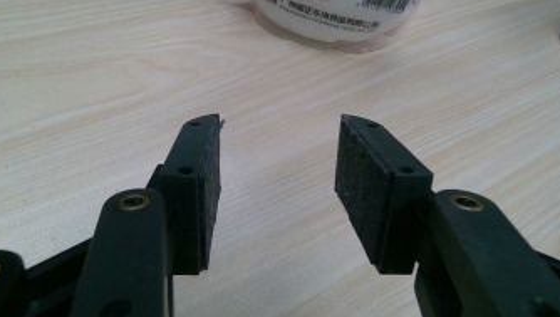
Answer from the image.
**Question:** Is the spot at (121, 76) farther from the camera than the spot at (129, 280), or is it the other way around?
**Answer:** the spot at (121, 76)

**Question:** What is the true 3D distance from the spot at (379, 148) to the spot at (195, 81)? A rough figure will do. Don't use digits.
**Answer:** thirteen centimetres

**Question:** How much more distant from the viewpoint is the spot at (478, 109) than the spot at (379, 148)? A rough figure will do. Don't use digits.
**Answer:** thirteen centimetres

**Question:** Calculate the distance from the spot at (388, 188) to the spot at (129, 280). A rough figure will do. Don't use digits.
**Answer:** six centimetres

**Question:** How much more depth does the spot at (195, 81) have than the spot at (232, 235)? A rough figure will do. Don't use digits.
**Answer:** four centimetres

